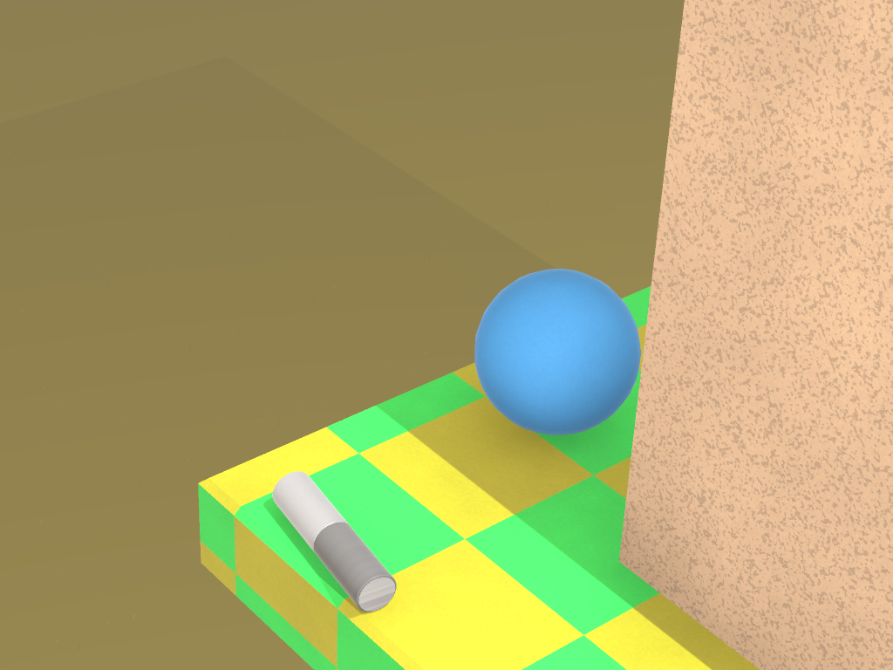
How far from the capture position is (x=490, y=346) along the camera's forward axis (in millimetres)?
495

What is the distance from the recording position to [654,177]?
252.8 cm

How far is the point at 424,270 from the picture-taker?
2.32 metres

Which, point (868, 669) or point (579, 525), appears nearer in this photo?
point (868, 669)

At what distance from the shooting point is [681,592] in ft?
1.50

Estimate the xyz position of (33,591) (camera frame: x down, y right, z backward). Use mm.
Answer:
(237, -382, -1820)

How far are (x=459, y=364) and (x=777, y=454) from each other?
174.4 centimetres

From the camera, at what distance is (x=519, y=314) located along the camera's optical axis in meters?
0.49

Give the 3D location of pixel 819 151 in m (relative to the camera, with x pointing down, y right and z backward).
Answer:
(-0.035, 0.071, -0.376)

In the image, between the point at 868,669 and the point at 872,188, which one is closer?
the point at 872,188

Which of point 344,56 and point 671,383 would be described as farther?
point 344,56

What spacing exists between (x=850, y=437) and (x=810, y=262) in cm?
3.7

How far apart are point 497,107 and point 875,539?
230.0 centimetres

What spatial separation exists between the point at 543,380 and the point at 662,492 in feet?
0.17

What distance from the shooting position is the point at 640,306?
22.33 inches

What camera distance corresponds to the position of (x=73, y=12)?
112.93 inches

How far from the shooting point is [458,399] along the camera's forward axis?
0.53 meters

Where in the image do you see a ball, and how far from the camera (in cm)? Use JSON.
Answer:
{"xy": [557, 352], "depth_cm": 48.6}
